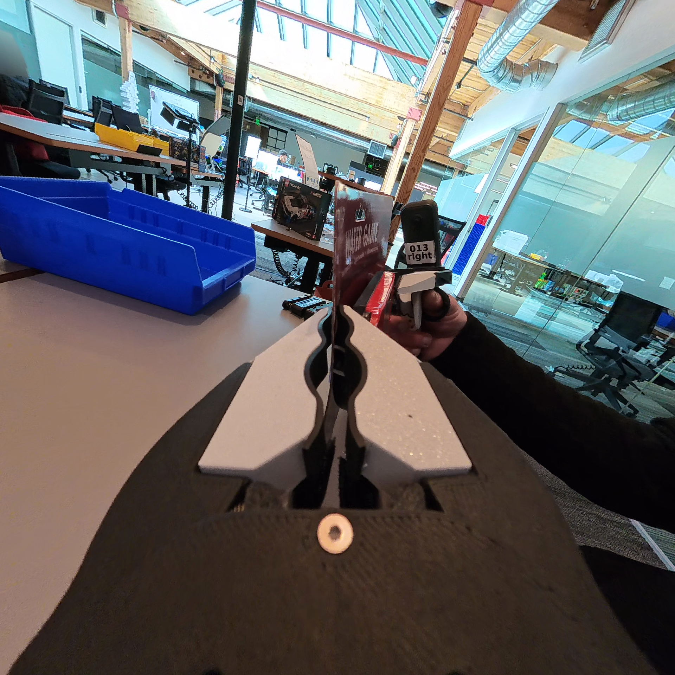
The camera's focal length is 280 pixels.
Prompt: Would you say the spot at pixel (674,329) lies more than 1 m from where the camera is? Reply YES or NO.
Response: YES.

Prompt: Give me the range from the camera to the spot at pixel (26,574). [metres]
Response: 0.15 m.

Prompt: Is the spot at pixel (54,108) or is the spot at pixel (310,480) the farther one from the camera?
Response: The spot at pixel (54,108).

Prompt: In this image, is the spot at pixel (657,110) over 1.5 m away from the camera? Reply YES or NO.
Response: YES.

Prompt: How far does the camera sit from the spot at pixel (317,203) (metres)?
Response: 1.59 m.

Prompt: Looking at this photo, what's the depth of the spot at pixel (359,430) (metres)?
Response: 0.07 m.

